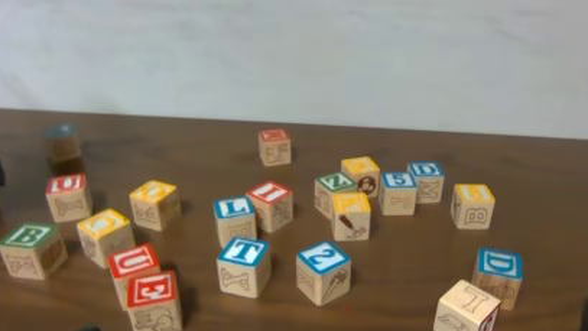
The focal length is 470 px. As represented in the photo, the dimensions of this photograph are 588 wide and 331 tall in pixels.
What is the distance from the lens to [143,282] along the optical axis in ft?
1.033

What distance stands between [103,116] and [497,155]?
1.675 feet

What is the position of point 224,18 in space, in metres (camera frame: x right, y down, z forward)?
(-0.080, -0.175, 0.583)

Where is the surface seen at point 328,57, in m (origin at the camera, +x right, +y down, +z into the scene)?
(0.044, -0.132, 0.585)

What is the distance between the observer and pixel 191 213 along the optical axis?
1.455 feet

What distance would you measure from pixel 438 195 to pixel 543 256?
11.1cm

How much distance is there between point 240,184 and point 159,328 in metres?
0.203

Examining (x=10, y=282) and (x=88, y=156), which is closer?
(x=10, y=282)

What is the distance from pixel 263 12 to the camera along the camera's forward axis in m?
0.573

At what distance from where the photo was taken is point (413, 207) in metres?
0.427

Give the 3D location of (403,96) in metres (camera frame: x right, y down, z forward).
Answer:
(0.140, -0.088, 0.591)

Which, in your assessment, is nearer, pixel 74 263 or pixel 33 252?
pixel 33 252

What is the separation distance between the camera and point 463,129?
1.965 feet

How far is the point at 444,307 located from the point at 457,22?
37.4 centimetres

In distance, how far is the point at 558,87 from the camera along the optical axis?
55.7 centimetres

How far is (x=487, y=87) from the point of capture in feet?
1.872

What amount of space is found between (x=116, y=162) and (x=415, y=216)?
1.077ft

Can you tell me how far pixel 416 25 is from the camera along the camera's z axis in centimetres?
55.2

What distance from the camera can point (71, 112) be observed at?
670 mm

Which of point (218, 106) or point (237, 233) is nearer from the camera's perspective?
point (237, 233)

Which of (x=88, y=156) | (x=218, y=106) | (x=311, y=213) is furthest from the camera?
(x=218, y=106)

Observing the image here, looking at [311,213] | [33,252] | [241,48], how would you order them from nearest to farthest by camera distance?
[33,252] → [311,213] → [241,48]

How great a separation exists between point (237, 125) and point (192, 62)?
94mm
